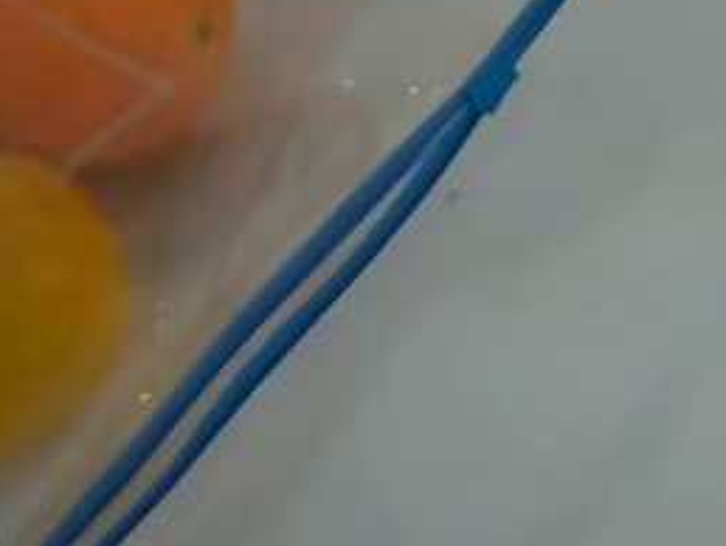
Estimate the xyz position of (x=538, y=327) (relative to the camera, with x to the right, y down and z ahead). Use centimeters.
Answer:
(4.4, 1.4, 42.5)

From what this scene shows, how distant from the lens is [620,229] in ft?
1.419

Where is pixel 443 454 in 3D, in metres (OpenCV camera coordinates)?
(0.019, 0.044, 0.416)

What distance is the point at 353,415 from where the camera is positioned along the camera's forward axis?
42.5 centimetres

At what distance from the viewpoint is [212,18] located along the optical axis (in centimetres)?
46.2

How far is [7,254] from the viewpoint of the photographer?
417mm

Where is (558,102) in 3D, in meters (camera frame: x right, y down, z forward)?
(0.052, -0.045, 0.450)

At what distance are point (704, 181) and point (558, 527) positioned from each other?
0.098m

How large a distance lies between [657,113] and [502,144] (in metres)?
0.042

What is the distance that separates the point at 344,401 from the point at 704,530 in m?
0.093

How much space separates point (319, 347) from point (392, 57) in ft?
0.277

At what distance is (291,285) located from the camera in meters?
0.438

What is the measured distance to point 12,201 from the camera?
42.7 centimetres

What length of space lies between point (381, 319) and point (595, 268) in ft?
0.182

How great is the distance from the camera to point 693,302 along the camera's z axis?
42.1 centimetres

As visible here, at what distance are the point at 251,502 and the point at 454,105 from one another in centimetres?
11.6

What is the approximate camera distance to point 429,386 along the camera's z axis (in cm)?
42.4

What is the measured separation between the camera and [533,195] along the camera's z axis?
441 mm
